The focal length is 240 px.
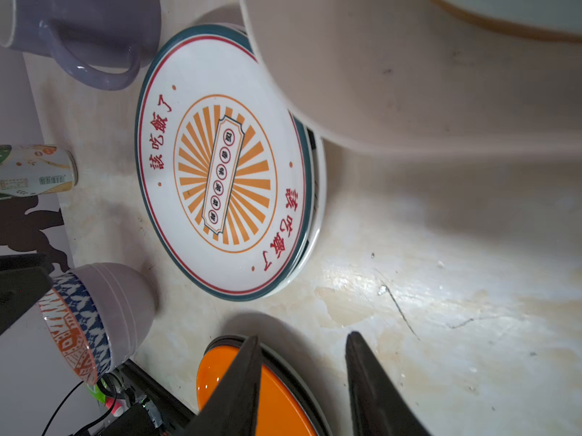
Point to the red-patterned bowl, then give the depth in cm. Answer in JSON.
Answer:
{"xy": [95, 321], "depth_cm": 25.2}

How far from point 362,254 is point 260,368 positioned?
85 mm

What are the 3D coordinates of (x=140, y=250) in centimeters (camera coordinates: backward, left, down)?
(-32.4, 19.1, 3.8)

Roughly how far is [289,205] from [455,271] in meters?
0.098

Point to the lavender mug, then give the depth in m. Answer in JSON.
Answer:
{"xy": [76, 37], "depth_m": 0.172}

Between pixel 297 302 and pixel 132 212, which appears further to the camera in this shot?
pixel 132 212

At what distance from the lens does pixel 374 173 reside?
0.442ft

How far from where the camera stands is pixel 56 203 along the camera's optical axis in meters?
0.516

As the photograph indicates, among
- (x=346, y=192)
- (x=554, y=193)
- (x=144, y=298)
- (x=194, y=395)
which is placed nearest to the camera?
(x=554, y=193)

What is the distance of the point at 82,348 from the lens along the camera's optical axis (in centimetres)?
31.2

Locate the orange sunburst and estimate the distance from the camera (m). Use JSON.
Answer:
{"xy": [224, 166], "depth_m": 0.186}

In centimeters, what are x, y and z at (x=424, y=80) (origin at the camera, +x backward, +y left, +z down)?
(-11.1, -6.4, -6.2)

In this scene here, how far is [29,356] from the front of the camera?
52.4 cm

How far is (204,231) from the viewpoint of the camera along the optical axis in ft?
0.723

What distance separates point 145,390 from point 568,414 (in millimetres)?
473

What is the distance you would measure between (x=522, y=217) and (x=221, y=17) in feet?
0.699

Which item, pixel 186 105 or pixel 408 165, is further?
pixel 186 105

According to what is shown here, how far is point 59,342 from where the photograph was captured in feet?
1.015

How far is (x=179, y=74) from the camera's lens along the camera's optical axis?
18.3 cm

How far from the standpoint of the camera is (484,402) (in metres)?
0.129
